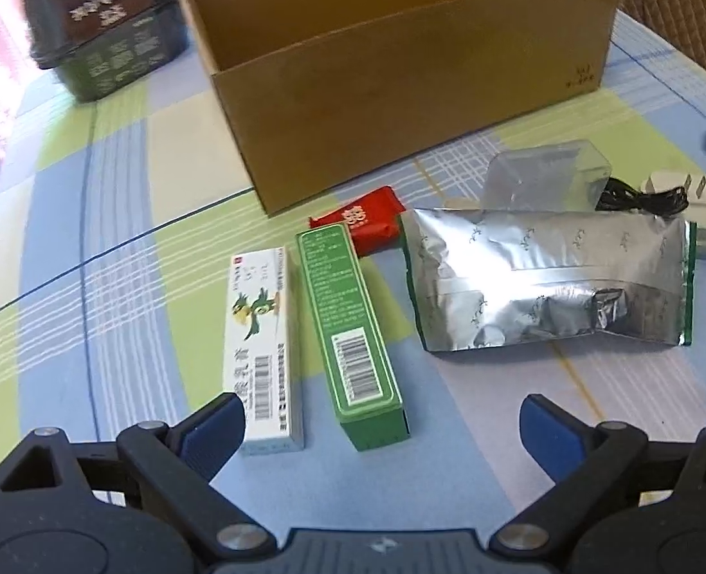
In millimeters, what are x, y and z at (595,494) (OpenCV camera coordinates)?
(39, 34, 66)

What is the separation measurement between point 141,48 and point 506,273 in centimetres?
48.5

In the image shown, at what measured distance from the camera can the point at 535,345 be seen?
0.27 m

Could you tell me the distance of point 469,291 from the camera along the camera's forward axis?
251 millimetres

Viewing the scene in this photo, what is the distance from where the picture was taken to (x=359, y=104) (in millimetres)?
305

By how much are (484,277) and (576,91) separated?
26.0 cm

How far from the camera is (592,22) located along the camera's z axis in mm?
317

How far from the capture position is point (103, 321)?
0.33 metres

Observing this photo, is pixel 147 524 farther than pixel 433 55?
No

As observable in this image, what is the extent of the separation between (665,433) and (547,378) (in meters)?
0.08

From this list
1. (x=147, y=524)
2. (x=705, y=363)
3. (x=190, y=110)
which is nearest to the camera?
(x=147, y=524)

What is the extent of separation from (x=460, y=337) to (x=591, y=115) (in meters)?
0.27

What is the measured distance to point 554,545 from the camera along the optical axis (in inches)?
2.20

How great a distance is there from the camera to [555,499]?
0.07m

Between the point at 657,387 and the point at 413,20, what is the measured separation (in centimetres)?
27.1

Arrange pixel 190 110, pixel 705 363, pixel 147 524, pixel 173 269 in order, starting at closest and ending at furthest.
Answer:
pixel 147 524
pixel 705 363
pixel 173 269
pixel 190 110

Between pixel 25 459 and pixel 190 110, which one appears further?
pixel 190 110

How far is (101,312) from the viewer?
331mm

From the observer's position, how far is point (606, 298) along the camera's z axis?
0.23m

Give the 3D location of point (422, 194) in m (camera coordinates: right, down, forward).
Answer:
(0.051, -0.069, 0.350)

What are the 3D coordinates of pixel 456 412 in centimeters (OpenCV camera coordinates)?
(5.7, 7.0, 25.7)

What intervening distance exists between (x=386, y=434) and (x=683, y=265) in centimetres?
21.0

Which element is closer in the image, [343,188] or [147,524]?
[147,524]
